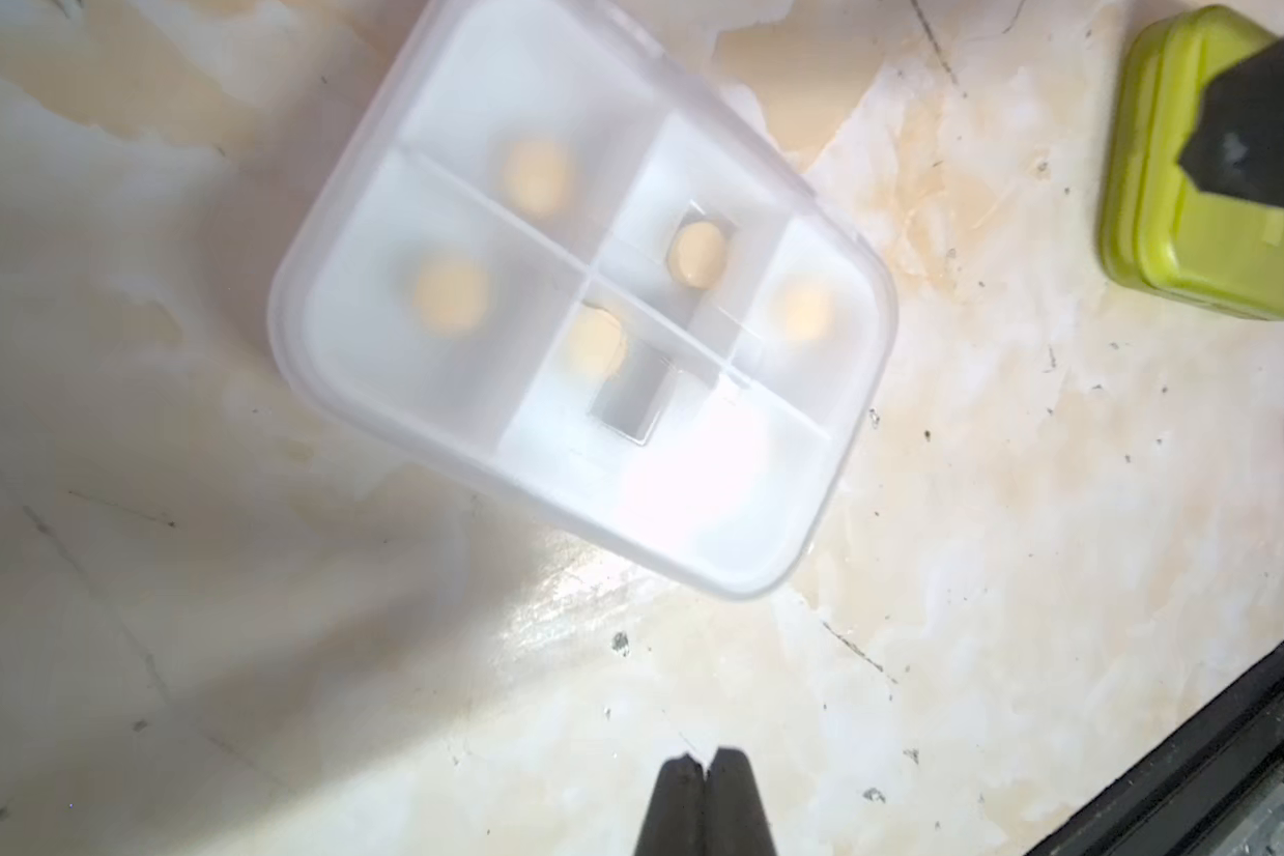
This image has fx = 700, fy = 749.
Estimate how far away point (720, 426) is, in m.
0.142
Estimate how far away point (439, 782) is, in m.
0.124
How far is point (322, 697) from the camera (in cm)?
11.3
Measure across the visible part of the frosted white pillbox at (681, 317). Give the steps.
Physical span: about 11.2 cm
Edges: (353, 137), (862, 417)
Apparent span = sqrt((862 - 353)^2 + (417 - 137)^2) = 581 px
